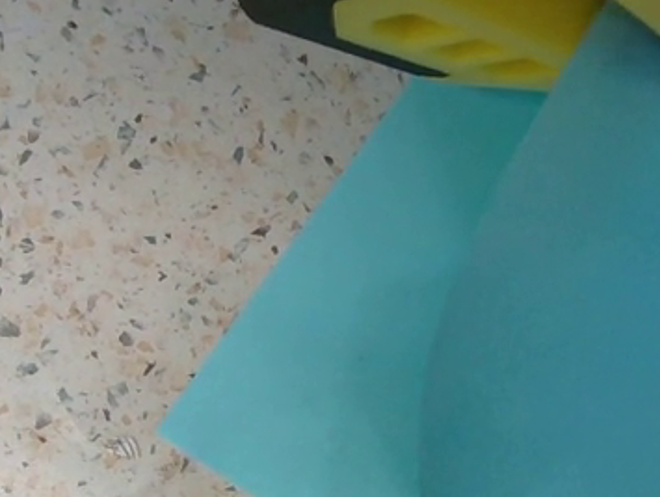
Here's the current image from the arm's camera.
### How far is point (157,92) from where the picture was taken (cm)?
14.4 centimetres

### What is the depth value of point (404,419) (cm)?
14.3 centimetres

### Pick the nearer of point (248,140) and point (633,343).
point (633,343)

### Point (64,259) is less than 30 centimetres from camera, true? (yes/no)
yes

